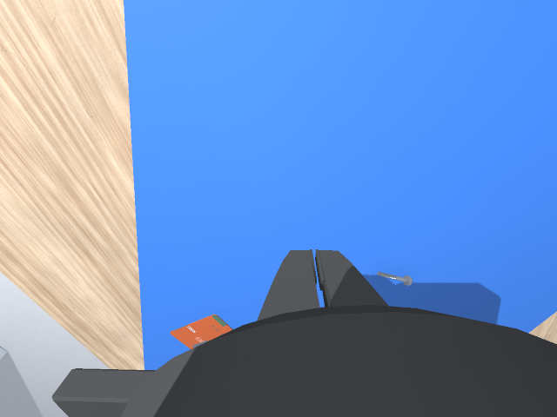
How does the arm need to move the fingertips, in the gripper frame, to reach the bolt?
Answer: 81 millimeters to the right, 72 millimeters down and 60 millimeters forward
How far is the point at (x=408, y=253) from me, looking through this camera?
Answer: 172 millimeters
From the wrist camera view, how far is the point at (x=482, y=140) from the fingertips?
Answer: 121 millimeters
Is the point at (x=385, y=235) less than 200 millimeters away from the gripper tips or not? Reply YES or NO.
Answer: YES
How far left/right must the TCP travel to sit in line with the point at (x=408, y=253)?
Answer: 80 millimeters to the right
